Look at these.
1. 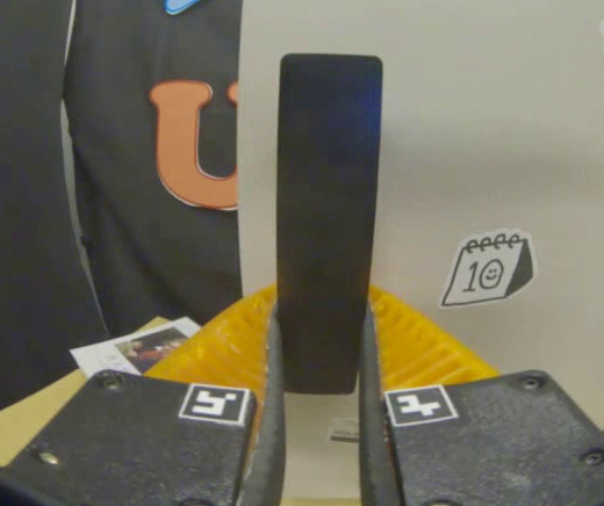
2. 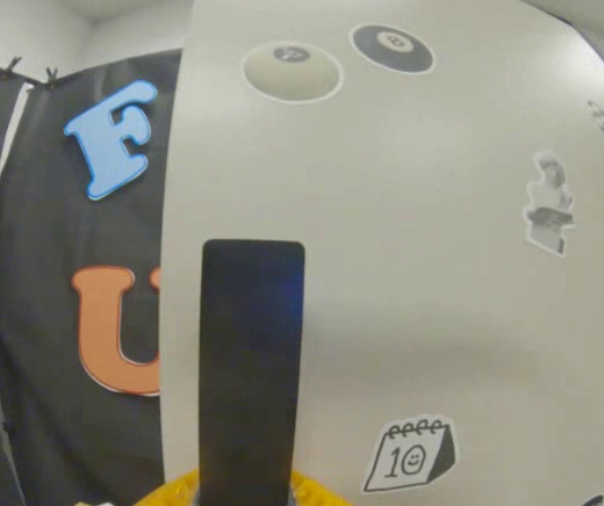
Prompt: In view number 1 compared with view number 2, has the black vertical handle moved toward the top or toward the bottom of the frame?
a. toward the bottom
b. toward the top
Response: b. toward the top

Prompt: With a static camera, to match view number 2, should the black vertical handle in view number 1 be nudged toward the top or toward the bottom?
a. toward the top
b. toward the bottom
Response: b. toward the bottom

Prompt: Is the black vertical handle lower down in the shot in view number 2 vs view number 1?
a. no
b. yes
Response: b. yes

